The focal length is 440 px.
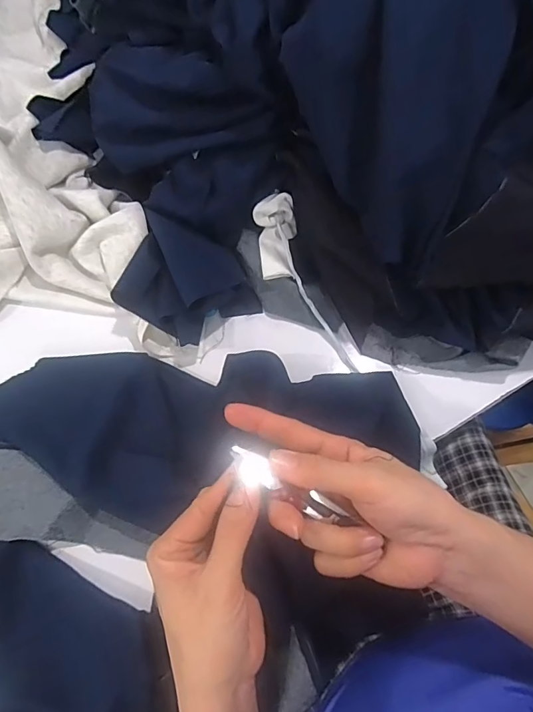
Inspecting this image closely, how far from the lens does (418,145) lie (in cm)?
33.6

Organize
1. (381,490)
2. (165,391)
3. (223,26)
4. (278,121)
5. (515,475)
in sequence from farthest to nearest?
1. (515,475)
2. (165,391)
3. (278,121)
4. (223,26)
5. (381,490)

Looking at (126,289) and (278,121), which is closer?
(278,121)

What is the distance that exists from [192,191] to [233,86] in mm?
110

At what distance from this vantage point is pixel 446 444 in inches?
19.84

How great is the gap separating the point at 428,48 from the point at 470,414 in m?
0.330

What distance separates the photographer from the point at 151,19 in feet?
1.416

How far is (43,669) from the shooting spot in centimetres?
35.2

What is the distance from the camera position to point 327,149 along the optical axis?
37.1 cm

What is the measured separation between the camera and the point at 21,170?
1.588 ft

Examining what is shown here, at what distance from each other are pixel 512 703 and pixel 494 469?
23.9 cm

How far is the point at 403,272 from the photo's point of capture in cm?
42.1

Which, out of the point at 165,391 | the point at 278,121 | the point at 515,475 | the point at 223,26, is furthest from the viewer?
the point at 515,475

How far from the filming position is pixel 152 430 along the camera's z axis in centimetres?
43.9

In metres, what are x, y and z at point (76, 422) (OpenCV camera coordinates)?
(-0.198, 0.070, 0.457)

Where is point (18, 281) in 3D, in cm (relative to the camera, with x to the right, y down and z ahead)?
(-28.9, -8.7, 51.1)

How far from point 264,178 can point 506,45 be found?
0.225 m

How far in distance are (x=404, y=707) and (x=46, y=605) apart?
0.298 m

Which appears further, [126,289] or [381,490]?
[126,289]

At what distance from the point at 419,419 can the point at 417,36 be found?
0.328 m

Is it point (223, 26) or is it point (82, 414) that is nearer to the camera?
point (223, 26)

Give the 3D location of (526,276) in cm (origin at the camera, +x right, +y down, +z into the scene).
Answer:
(22.7, -7.0, 38.5)

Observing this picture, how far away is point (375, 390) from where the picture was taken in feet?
1.353
